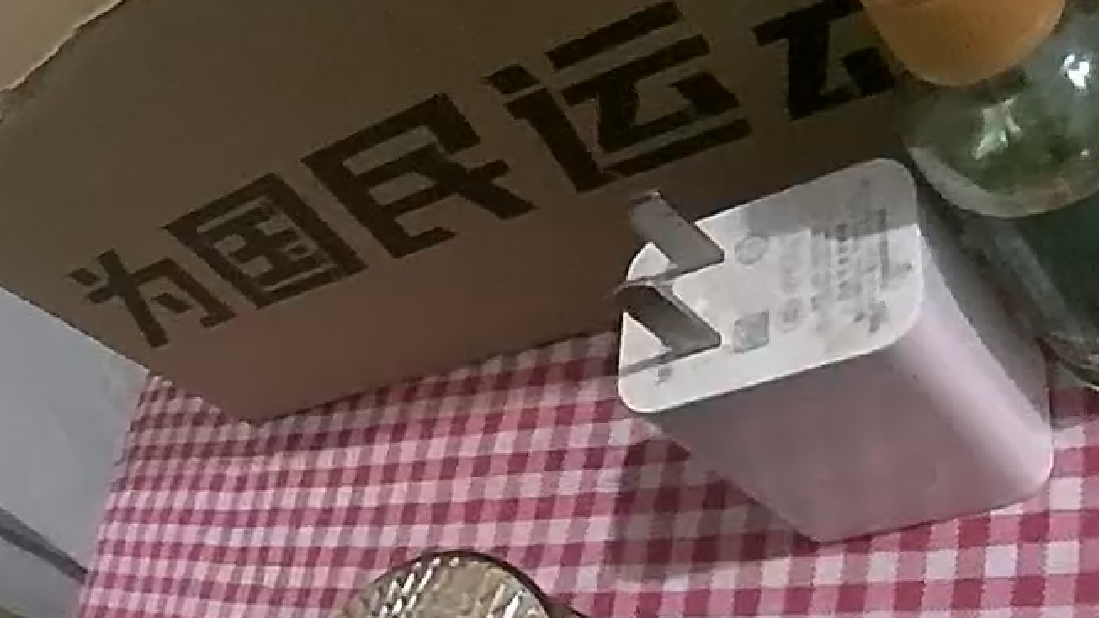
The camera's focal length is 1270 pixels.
Operator: If the camera wanted to lean toward the green dropper bottle near 1047,128, which way would it lean, right or left? Return JSON.
Robot: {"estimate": "right"}
Operator: If a tape measure were stretched from the charger near 822,349 to the green dropper bottle near 1047,128, which way would it unroll in the image, left or right? Return JSON.
Robot: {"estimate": "right"}
